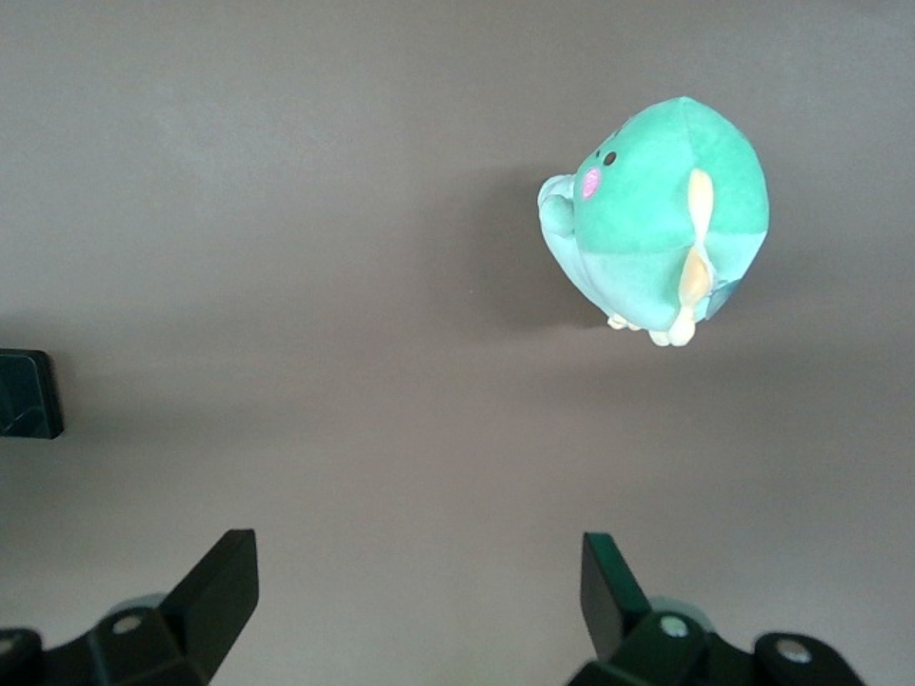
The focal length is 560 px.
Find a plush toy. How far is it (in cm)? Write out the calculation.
Position in the image: (655, 229)
Edge pixels: (606, 139), (725, 299)
Size in the image = sqrt((725 - 606)^2 + (299 - 139)^2) = 199 px
Actual size ≈ 10.9 cm
Distance = focal length * actual size / size in the image = 560 * 10.9 / 199 = 30.7 cm
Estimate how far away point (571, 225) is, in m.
0.355
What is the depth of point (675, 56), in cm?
41.4
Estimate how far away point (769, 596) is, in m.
0.543
